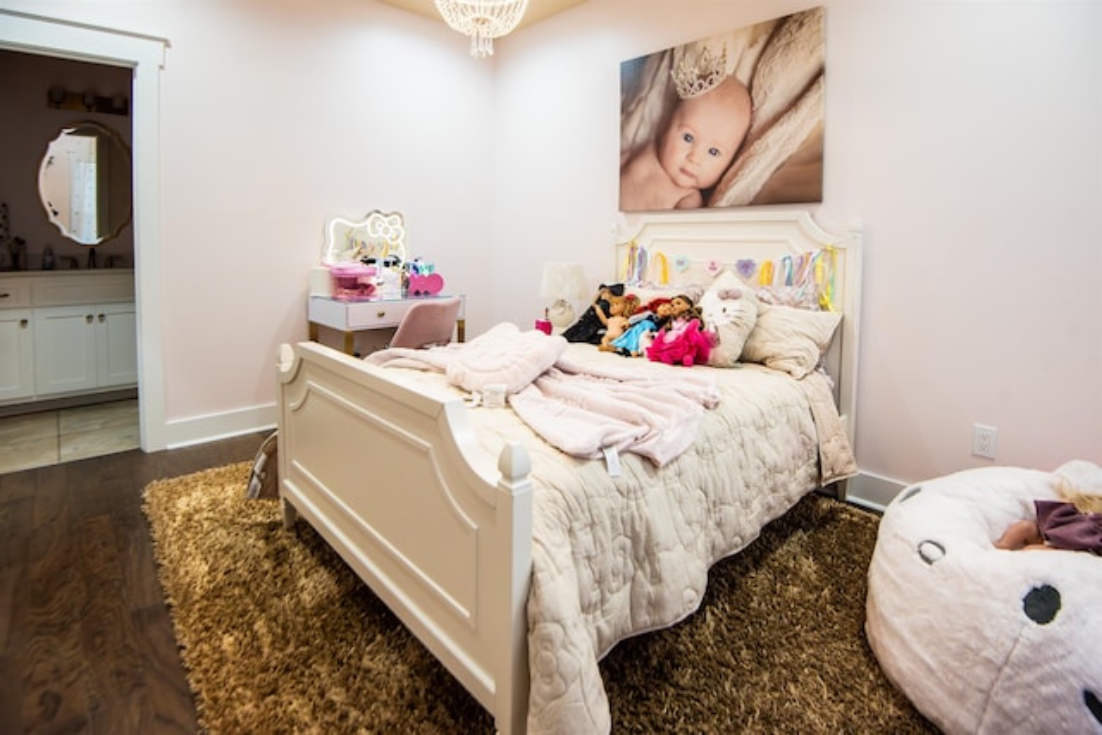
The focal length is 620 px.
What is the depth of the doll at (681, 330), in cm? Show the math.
Opposite edges: (698, 308), (652, 361)
Actual size ≈ 30.7 cm
Apparent size = √((698 − 652)² + (361 − 308)²) = 70 px
Distance = focal length × actual size ÷ apparent size = 620 × 30.7 ÷ 70 = 271.9 cm
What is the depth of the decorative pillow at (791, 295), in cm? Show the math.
Opposite edges: (758, 299), (818, 296)
Actual size ≈ 28.1 cm
Apparent size = √((818 − 758)² + (299 − 296)²) = 60 px
Distance = focal length × actual size ÷ apparent size = 620 × 28.1 ÷ 60 = 290.4 cm
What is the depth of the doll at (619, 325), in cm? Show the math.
Opposite edges: (628, 294), (600, 350)
Actual size ≈ 32.7 cm
Apparent size = √((628 − 600)² + (350 − 294)²) = 63 px
Distance = focal length × actual size ÷ apparent size = 620 × 32.7 ÷ 63 = 321.8 cm
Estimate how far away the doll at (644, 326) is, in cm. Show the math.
Opposite edges: (664, 297), (619, 354)
Actual size ≈ 34.5 cm
Apparent size = √((664 − 619)² + (354 − 297)²) = 73 px
Distance = focal length × actual size ÷ apparent size = 620 × 34.5 ÷ 73 = 293.0 cm
